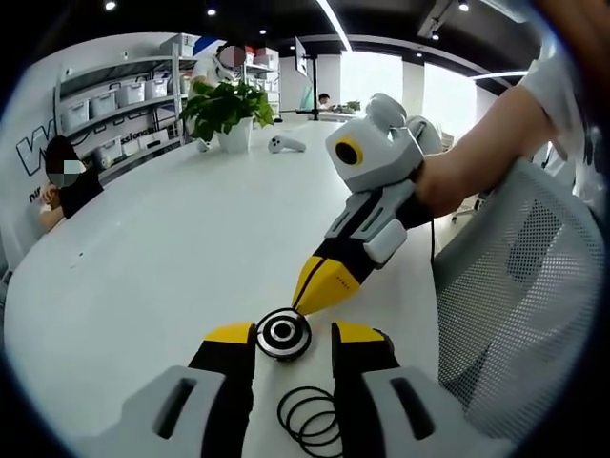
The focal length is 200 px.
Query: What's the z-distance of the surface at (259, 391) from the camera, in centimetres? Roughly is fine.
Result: 12 cm
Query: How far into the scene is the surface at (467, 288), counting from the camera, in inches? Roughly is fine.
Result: 7 in
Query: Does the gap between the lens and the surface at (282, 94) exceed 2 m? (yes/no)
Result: yes
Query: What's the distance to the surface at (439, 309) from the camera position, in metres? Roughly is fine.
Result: 0.19 m
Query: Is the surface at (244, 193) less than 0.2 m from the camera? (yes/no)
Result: no
